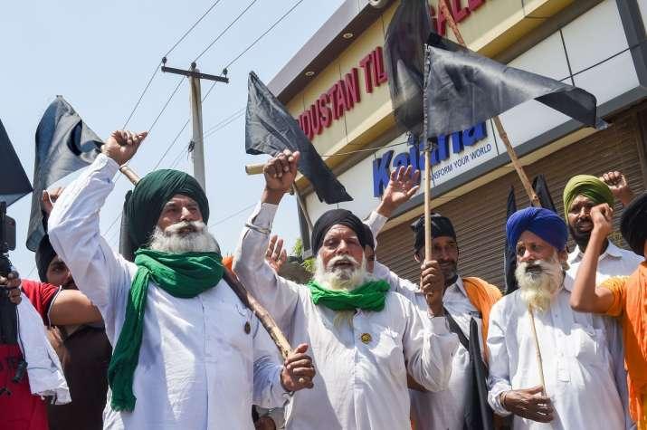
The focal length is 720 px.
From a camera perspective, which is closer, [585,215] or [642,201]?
[642,201]

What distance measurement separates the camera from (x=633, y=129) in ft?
24.3

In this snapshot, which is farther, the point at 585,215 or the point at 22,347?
the point at 585,215

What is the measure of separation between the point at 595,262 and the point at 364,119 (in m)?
8.79

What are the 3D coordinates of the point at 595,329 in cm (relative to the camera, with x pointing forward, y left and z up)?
(358, -135, -57)

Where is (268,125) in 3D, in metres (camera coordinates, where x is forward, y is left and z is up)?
(4.80, 0.37, 0.60)

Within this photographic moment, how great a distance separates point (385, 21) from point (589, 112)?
25.0 ft

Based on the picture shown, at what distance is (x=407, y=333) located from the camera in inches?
145

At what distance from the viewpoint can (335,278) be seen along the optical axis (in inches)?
147

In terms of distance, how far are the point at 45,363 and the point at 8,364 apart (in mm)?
151

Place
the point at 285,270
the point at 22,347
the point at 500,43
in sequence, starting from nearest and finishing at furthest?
the point at 22,347 → the point at 500,43 → the point at 285,270

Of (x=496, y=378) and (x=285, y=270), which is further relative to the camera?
(x=285, y=270)

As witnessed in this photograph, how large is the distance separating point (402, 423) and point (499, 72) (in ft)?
6.88

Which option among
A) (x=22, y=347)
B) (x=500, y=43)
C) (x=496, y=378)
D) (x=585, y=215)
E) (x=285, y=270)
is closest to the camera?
(x=22, y=347)

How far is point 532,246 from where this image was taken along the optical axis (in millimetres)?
3875

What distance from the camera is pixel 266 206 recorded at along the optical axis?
10.9 feet

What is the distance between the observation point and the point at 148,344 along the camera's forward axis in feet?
9.25

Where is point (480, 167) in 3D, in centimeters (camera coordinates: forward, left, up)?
(938, -204, 61)

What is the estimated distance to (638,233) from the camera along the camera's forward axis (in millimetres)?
3459

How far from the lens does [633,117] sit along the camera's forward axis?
737 cm

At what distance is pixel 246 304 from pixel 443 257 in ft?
5.88

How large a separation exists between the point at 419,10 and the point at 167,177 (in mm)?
2567

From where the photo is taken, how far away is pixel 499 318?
3.85m
